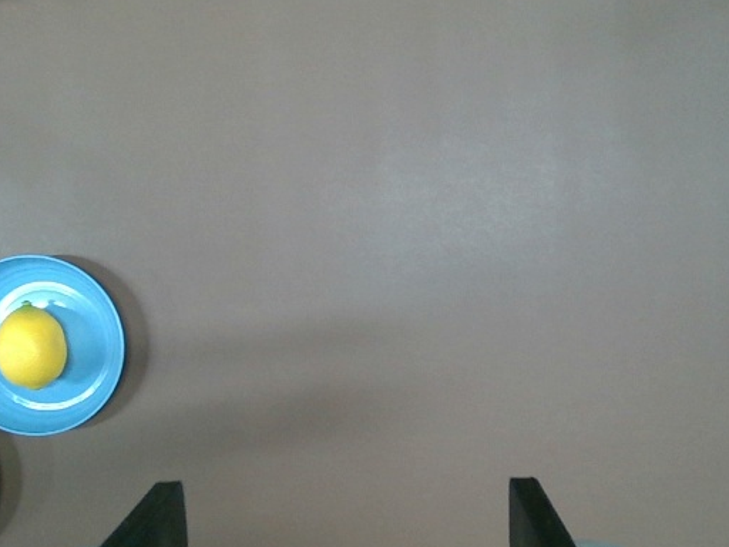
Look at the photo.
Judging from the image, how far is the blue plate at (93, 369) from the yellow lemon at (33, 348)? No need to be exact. 3 inches.
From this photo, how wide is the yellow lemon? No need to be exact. 3 inches.
